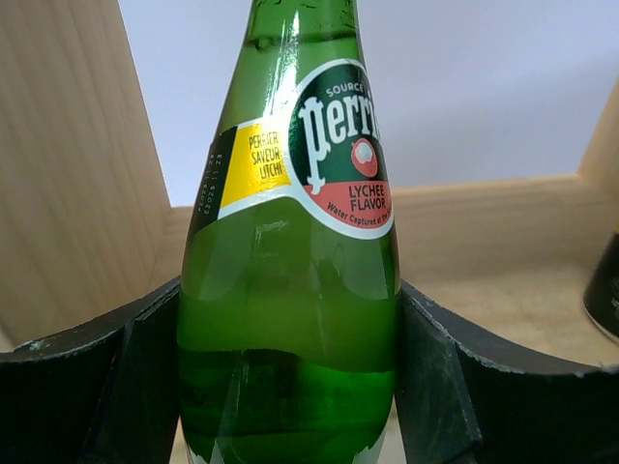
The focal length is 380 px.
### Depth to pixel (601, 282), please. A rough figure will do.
From the viewpoint of this photo, pixel (601, 282) is 8 in away.

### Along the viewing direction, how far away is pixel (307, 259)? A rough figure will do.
Pixel (307, 259) is at a depth of 4 in.

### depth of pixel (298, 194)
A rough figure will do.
The camera is separated from pixel (298, 194) by 4 in.

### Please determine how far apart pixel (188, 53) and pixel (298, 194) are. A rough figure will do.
The vector from pixel (188, 53) to pixel (298, 194) has a length of 14 in.

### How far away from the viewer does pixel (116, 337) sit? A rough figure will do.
Seen from the camera, pixel (116, 337) lies at a depth of 3 in.

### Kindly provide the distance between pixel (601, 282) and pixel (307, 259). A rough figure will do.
In the real scene, pixel (601, 282) and pixel (307, 259) are separated by 7 in, point to point.

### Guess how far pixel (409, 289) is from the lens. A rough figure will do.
Pixel (409, 289) lies at roughly 5 in from the camera.

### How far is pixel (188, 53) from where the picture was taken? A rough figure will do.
Seen from the camera, pixel (188, 53) lies at a depth of 15 in.

